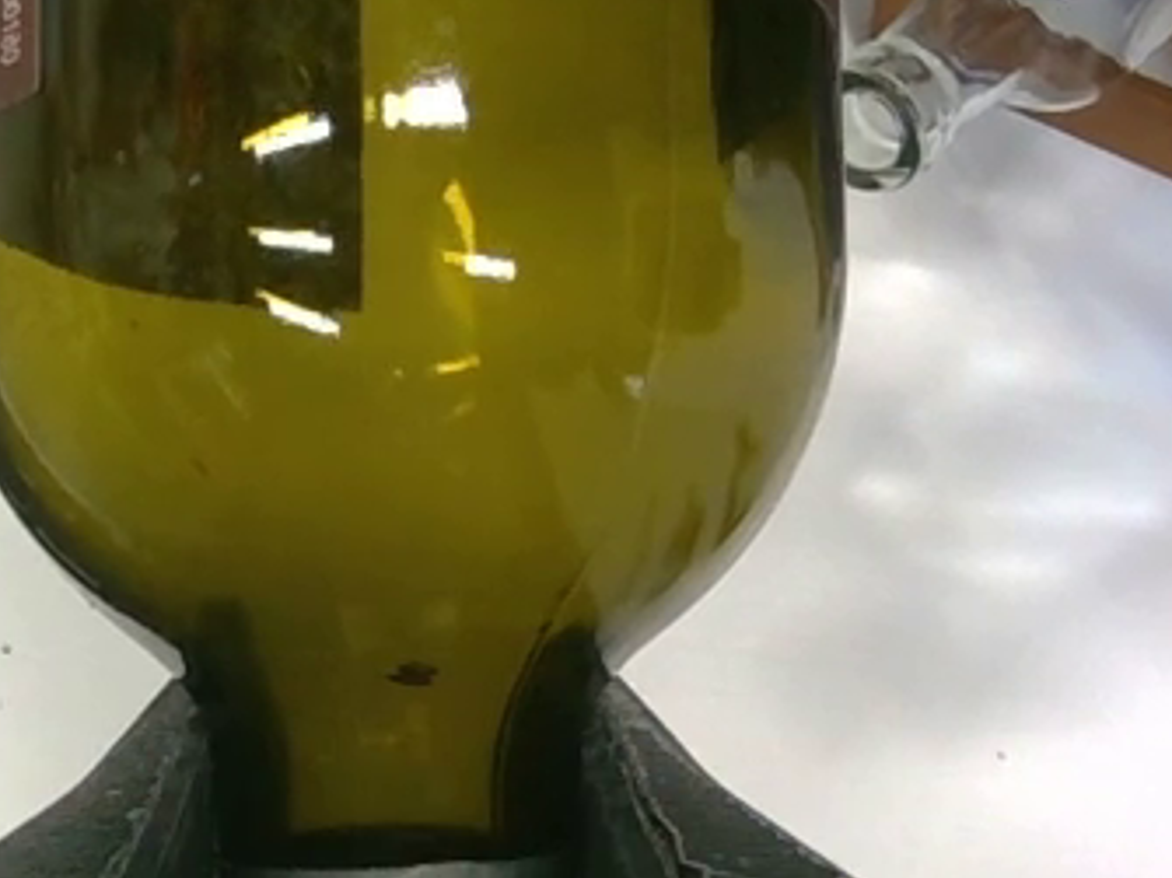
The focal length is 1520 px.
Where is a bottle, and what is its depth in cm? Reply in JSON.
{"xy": [390, 40], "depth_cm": 9.9}
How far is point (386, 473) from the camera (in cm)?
10.3
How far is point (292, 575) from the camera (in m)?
0.107
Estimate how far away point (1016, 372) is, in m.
0.440
